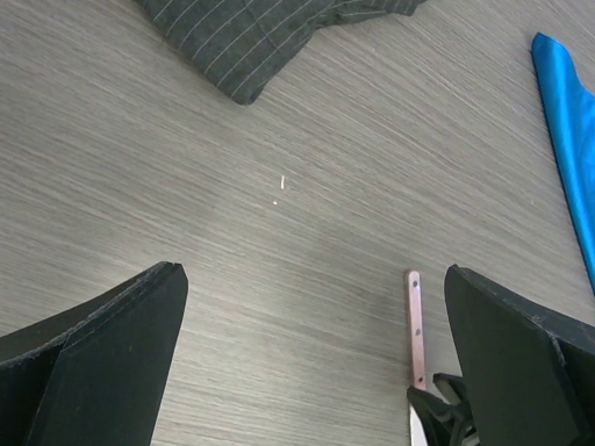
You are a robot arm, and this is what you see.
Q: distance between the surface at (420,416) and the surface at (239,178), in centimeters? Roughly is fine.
I'd say 25cm.
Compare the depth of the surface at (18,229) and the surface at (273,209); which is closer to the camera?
The nearer one is the surface at (18,229).
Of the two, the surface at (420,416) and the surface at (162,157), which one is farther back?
That's the surface at (420,416).
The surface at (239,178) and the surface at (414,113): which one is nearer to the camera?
The surface at (239,178) sits closer.
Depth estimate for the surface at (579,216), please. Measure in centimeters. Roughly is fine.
51cm from the camera.
